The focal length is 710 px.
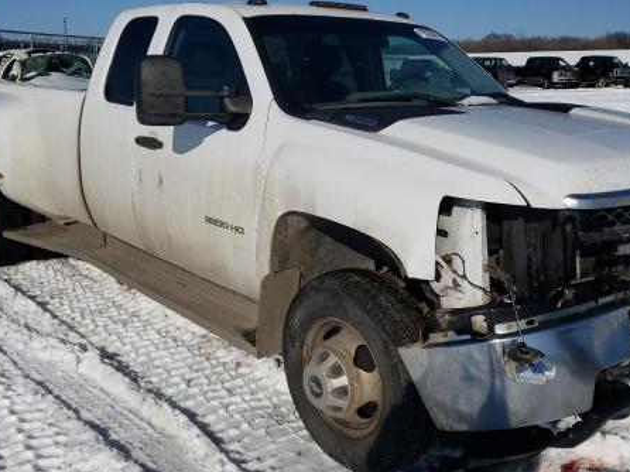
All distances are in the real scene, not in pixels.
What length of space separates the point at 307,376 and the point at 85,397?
55.7 inches

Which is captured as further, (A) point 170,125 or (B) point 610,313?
(A) point 170,125

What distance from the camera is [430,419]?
2.74 metres

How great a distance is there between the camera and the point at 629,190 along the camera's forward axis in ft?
8.34

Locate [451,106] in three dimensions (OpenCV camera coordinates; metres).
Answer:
(0.71, -0.67, 3.62)

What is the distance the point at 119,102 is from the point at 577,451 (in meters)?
3.37

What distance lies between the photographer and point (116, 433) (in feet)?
11.4

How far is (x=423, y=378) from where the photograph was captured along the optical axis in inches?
102

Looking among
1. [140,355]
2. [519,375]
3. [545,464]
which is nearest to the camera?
[519,375]

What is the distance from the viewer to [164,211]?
412cm

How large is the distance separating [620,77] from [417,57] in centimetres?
3282

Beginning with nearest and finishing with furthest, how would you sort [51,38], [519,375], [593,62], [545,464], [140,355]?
[519,375], [545,464], [140,355], [51,38], [593,62]

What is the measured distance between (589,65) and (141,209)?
33.7 meters

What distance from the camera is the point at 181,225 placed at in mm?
4022

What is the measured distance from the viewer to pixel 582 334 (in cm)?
248

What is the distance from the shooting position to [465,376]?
250 cm

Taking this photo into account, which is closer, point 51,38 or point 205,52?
point 205,52

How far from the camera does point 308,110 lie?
11.2 ft

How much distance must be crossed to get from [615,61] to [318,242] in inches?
1363

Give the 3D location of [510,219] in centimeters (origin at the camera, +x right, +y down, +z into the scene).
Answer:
(72, -6, 257)

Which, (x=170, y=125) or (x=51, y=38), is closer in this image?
(x=170, y=125)

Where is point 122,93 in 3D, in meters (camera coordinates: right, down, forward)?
(-1.24, -0.92, 4.66)

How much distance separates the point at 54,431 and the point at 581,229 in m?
2.57
